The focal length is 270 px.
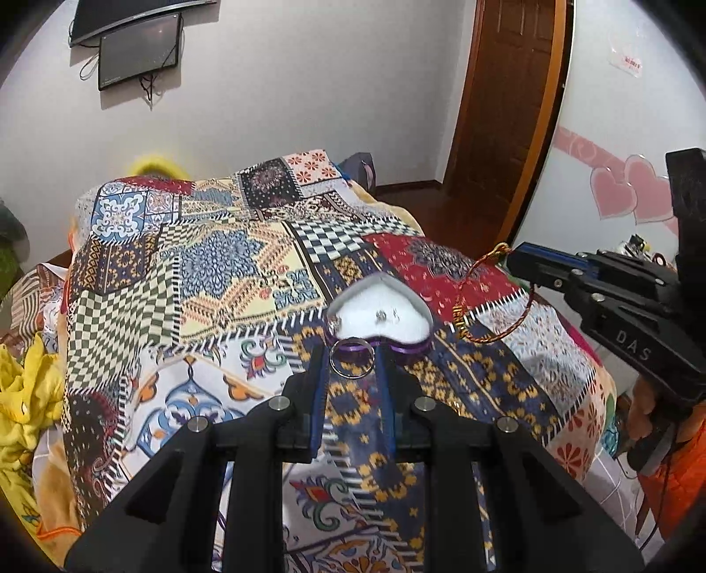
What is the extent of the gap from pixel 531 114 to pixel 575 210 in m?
0.902

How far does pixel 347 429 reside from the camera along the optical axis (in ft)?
0.636

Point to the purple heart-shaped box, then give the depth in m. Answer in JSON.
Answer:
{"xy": [380, 318], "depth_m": 0.261}

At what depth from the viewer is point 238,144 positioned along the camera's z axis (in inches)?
46.40

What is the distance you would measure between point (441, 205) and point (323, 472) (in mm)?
2107

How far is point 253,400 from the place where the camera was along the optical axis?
0.687 feet

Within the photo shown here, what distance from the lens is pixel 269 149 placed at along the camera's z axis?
1295 millimetres

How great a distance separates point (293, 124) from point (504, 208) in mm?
1495

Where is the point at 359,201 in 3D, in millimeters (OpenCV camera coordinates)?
(14, -212, 670)

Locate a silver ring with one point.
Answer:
[351,358]

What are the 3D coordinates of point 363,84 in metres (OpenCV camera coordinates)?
(0.059, -1.189, 1.292)

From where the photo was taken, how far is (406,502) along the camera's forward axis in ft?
0.471

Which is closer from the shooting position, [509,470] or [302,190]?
[509,470]

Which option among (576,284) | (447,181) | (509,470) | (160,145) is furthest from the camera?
(447,181)

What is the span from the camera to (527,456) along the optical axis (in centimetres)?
5.0

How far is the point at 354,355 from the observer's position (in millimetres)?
239

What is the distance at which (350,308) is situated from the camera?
268mm

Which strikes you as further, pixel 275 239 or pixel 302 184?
pixel 302 184

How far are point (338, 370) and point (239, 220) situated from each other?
417mm

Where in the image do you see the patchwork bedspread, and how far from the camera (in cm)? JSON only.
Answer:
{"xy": [212, 282], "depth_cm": 30.1}
